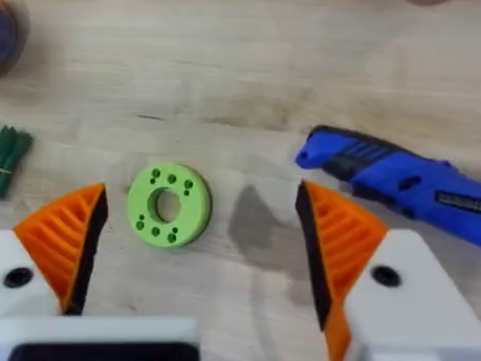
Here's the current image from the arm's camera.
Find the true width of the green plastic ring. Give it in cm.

It's about 9 cm across.

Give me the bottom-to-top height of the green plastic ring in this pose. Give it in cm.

I'd say 2 cm.

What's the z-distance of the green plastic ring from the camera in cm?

Depth: 38 cm.

